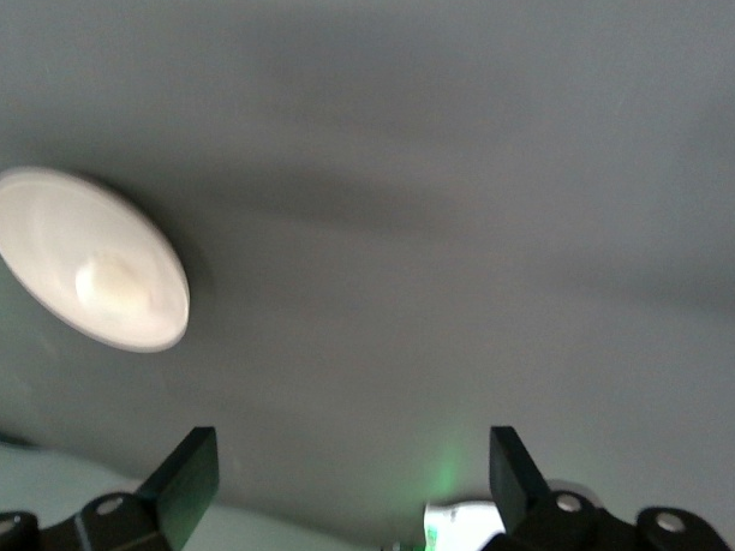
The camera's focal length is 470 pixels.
> Depth of the plate @ (37, 229) from the viewer in meters? No need to be exact.
roughly 0.45 m
> farther from camera: the bun @ (114, 277) or the point at (382, 261)?
the bun @ (114, 277)
> distance from camera to the point at (156, 307) in meters? No need to be exact.
roughly 0.47 m
> Can you measure the point at (382, 261) to the plate @ (37, 229) in meters? No need to be exact.
roughly 0.34 m
> How far away from the viewer does the point at (342, 166) sit in meters? No need to be exact.
roughly 0.33 m
> Please report the distance between the lens and the point at (215, 399). (Unit: meters) No need to be exact.
roughly 0.56 m
> Let me know the depth of the point at (651, 525). (Unit: meters) No need to be exact.
roughly 0.09 m
